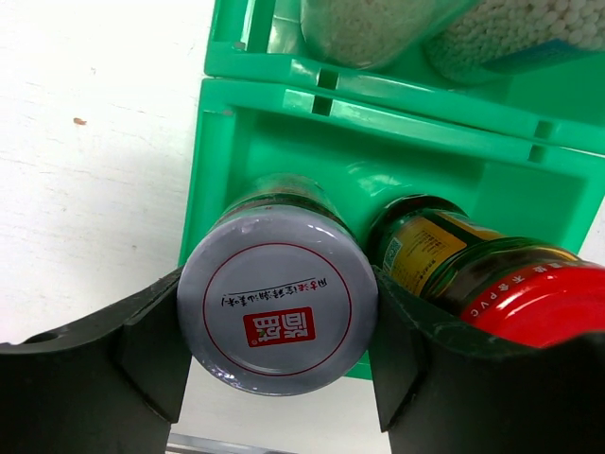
Q1. Checking: how far is the green bin at (455,180) from my camera right now, in inches?
A1. 8.8 inches.

Q2. Checking: how far is the point at (200,422) from my camera right now, in inches?
A2. 10.5 inches.

Q3. Checking: how far is the point at (457,278) from my camera right now, in inches?
A3. 5.0 inches.

Q4. Checking: how far is the silver-lidded jar at (276,304) from my camera right now, in inches?
A4. 4.2 inches.

